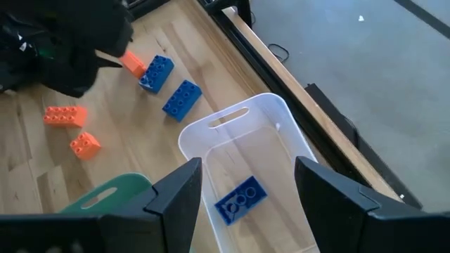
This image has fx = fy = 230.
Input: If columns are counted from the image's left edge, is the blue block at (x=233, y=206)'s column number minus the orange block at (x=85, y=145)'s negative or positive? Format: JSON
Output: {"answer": "positive"}
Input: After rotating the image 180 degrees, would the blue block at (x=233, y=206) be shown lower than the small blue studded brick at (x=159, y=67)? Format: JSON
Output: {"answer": "no"}
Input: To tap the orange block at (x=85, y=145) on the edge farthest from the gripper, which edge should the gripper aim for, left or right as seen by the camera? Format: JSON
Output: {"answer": "left"}
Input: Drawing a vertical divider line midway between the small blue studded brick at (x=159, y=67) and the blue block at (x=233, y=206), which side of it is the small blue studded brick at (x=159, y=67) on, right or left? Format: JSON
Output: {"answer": "left"}
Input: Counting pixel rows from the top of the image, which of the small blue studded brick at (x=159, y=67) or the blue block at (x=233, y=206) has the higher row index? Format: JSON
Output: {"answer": "the blue block"}
